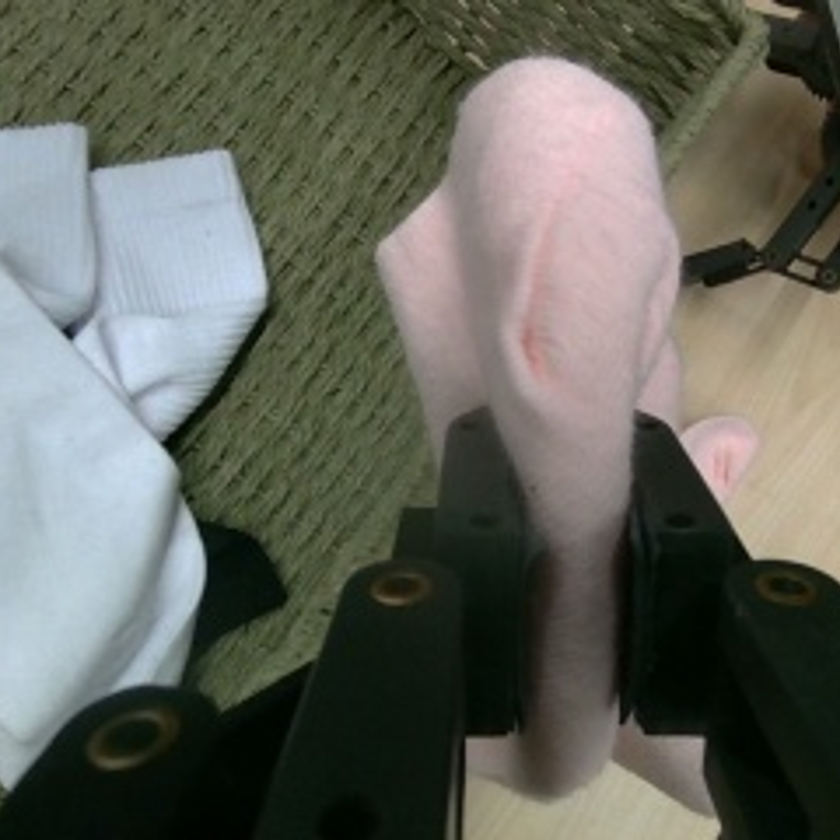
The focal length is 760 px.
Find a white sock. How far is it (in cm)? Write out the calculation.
Location: (183, 288)
Edges: (157, 435), (187, 160)
Size in pixels = sqrt((187 - 157)^2 + (435 - 160)^2) = 277 px
True size ≈ 10.0 cm
Distance from the camera = focal length * true size / size in pixels = 760 * 10.0 / 277 = 27.4 cm
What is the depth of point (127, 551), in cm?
23.4
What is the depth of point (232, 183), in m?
0.28
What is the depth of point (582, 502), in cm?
8.9
